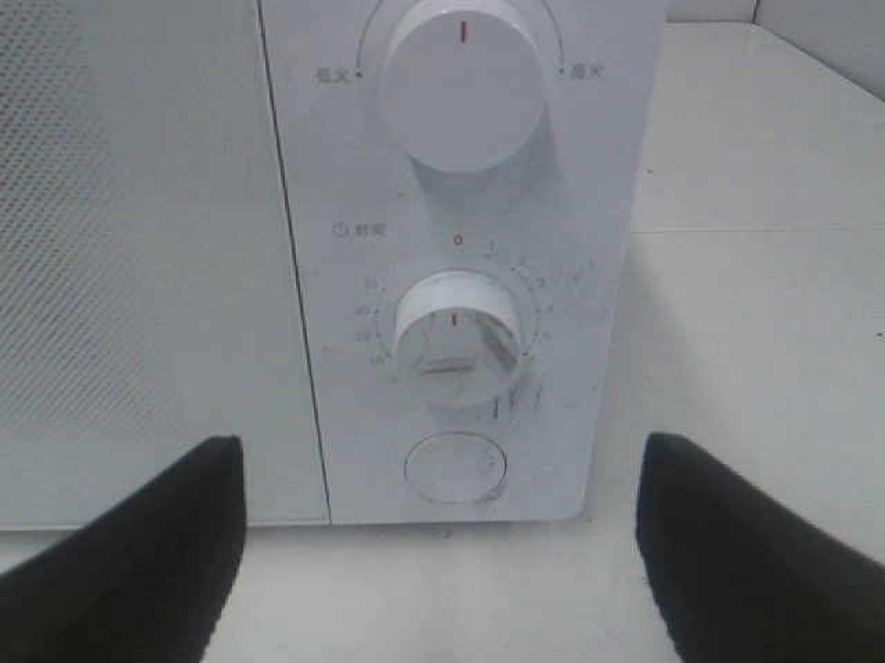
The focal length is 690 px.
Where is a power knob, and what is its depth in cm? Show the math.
Position in the image: (463, 83)
Edges: (388, 117), (539, 66)
Size in the image = sqrt((539 - 388)^2 + (117 - 66)^2) = 159 px
Physical size ≈ 3.5 cm
Depth = focal length * physical size / size in the image = 690 * 3.5 / 159 = 15.2 cm
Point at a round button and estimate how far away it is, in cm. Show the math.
Position in the image: (452, 468)
Edges: (404, 468), (505, 468)
Size in the image = 505 - 404 = 101 px
Physical size ≈ 3.5 cm
Depth = focal length * physical size / size in the image = 690 * 3.5 / 101 = 23.9 cm
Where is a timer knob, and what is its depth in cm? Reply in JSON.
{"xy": [457, 328], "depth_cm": 18.8}
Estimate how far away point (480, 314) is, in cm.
18.6
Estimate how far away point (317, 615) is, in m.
0.248
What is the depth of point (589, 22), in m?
0.161
